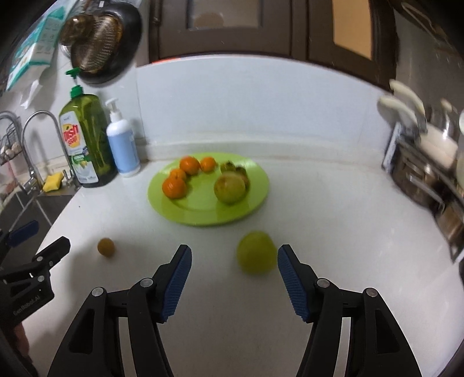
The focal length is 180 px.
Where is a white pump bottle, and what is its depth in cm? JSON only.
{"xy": [123, 145], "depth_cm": 31.5}
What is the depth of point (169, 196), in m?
0.284
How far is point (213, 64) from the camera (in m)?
0.298
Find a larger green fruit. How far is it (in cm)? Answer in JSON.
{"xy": [229, 187], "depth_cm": 26.4}
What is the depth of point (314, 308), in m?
0.061
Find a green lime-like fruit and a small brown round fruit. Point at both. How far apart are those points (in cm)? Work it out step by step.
Green lime-like fruit: at (257, 252), depth ≈ 17.7 cm
Small brown round fruit: at (105, 247), depth ≈ 19.6 cm
Offset across the image ≈ 20.3 cm
Depth offset = 19.6 − 17.7 = 1.9 cm
Straight-line distance = √(offset across the image² + depth offset²) = √(20.3² + 1.9²) = 20.4 cm
